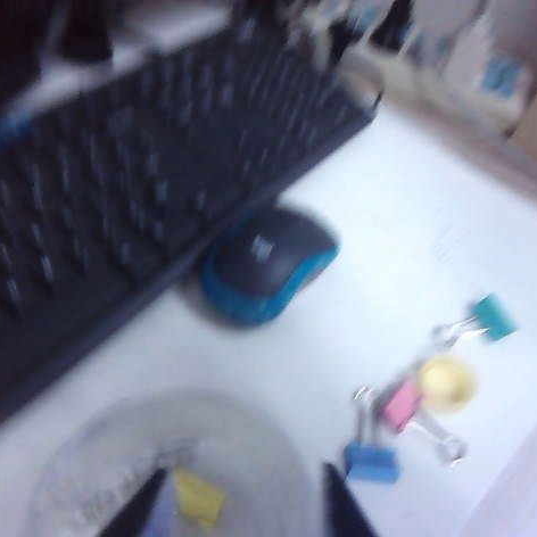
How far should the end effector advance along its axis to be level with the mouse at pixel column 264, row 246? About 192 millimeters.
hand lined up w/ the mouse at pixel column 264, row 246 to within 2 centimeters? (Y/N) N.
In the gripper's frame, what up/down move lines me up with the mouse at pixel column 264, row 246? 45 millimeters down.
